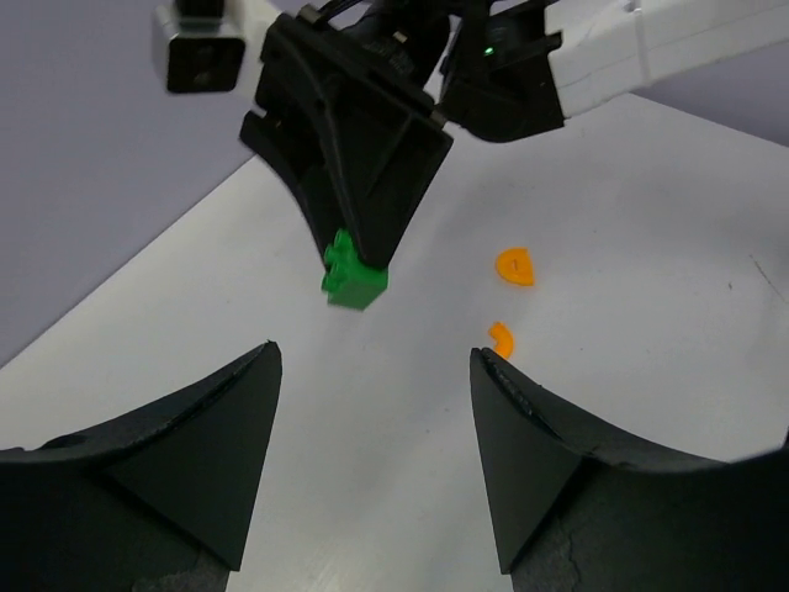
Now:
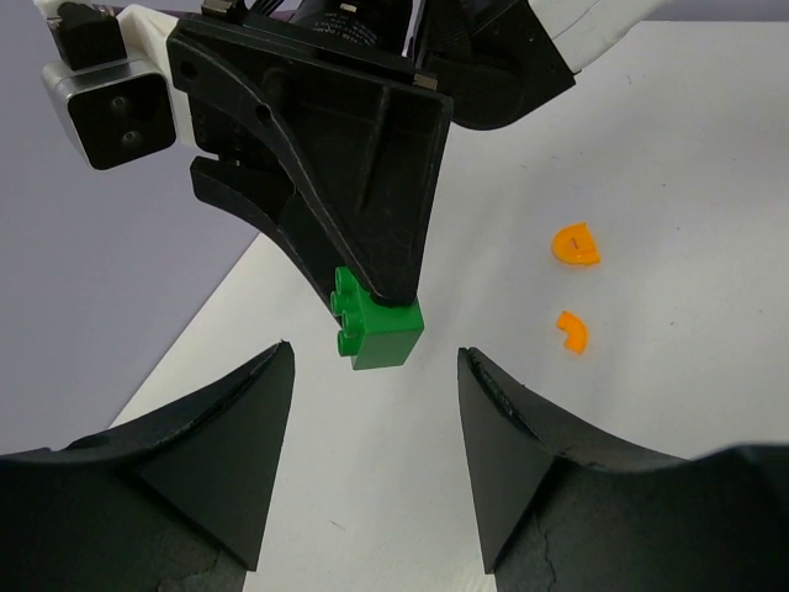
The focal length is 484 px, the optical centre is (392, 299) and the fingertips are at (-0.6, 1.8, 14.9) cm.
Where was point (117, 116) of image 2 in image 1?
[199, 59]
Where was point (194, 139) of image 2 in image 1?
[253, 97]
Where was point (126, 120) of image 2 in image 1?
[204, 64]
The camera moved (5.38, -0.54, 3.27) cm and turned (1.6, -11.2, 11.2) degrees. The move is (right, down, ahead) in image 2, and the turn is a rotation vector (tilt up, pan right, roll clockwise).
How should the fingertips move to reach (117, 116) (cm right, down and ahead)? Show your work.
Match in image 1: (199, 59)
Lens distortion: small
Corrected for the turn = (199, 59) rotated by (-1.6, 11.2, -11.2) degrees = (265, 120)
Shift in x = 265 - 117 = 148 px
Pixels from centre = 265 - 392 = -127 px
Depth = (focal length * move right - pixels from centre * move ahead) / shift = (484 * 5.38 - (-127) * 3.27) / 148 = (2603.92 - (-415.29)) / 148 = 3019.21 / 148 = 20.4 cm
Right of the camera = (x - centre x) * depth / focal length = (117 - 392) * 20.4 / 484 = -11.6 cm
Down from the camera = (y - centre y) * depth / focal length = (116 - 299) * 20.4 / 484 = -7.7 cm
From the fingertips = (right, down, depth) - fingertips = (-11.6, -7.7, 20.4) - (-0.6, 1.8, 14.9) = (-11.0, -9.5, 5.5) cm
Is that point where the fingertips would close? no
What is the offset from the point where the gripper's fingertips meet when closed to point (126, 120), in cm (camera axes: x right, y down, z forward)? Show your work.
Match in image 1: (204, 64)
Lens distortion: small
Corrected for the turn = (204, 64) rotated by (-1.6, 11.2, -11.2) degrees = (271, 123)
Shift in x = 271 - 126 = 145 px
Pixels from centre = 271 - 392 = -121 px
Depth = (focal length * move right - pixels from centre * move ahead) / shift = (484 * 5.38 - (-121) * 3.27) / 145 = (2603.92 - (-395.67)) / 145 = 2999.59 / 145 = 20.7 cm
Right of the camera = (x - centre x) * depth / focal length = (126 - 392) * 20.7 / 484 = -11.4 cm
Down from the camera = (y - centre y) * depth / focal length = (120 - 299) * 20.7 / 484 = -7.7 cm
From the fingertips = (right, down, depth) - fingertips = (-11.4, -7.7, 20.7) - (-0.6, 1.8, 14.9) = (-10.8, -9.5, 5.8) cm
Is that point where the fingertips would close? no
